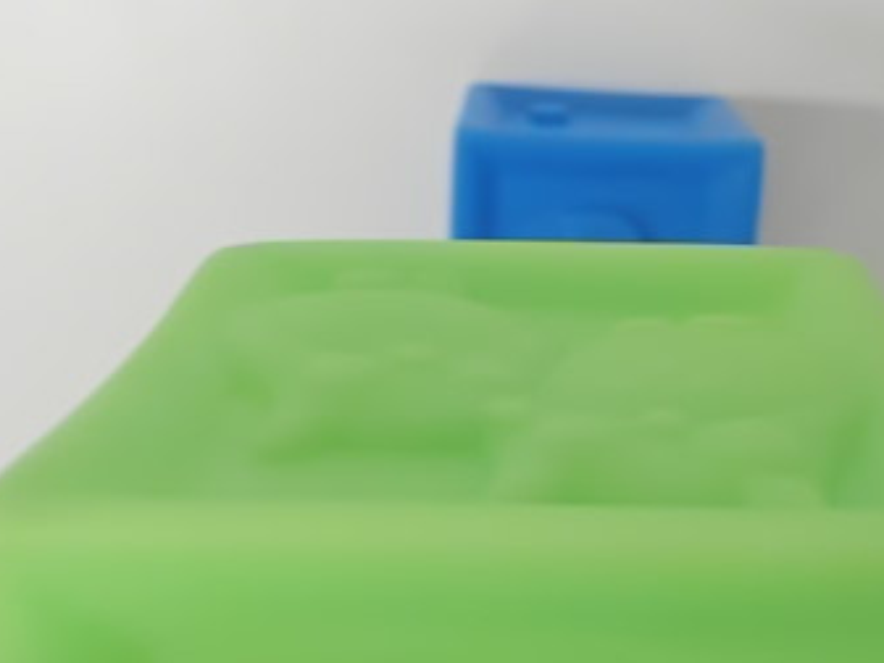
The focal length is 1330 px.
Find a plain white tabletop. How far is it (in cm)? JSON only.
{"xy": [6, 53], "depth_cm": 27.3}
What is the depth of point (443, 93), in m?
0.276
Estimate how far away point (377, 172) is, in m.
0.280
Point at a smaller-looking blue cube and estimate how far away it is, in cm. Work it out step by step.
Position in the image: (606, 164)
Opposite edges: (454, 161), (762, 167)
Apparent size = sqrt((762 - 454)^2 + (167 - 161)^2) = 308 px
Real size: about 5.3 cm
Distance from the camera = focal length * real size / apparent size = 1330 * 5.3 / 308 = 22.9 cm
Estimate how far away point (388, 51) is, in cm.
27.3
